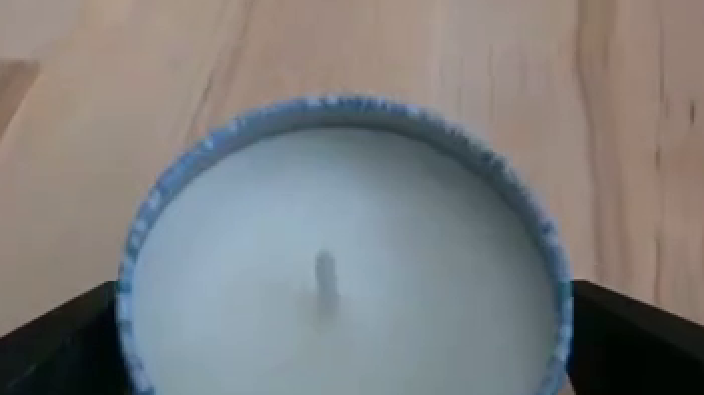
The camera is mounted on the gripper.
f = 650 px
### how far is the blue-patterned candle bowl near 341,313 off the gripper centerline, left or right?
0.4 centimeters left

